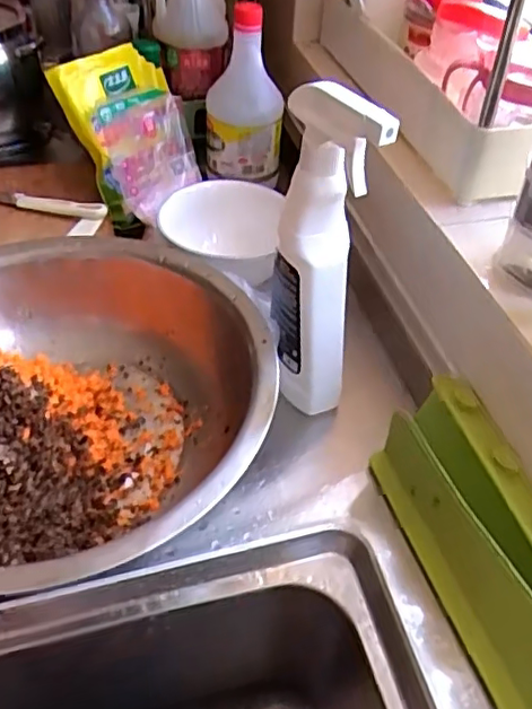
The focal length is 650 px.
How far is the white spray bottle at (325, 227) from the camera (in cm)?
49.4
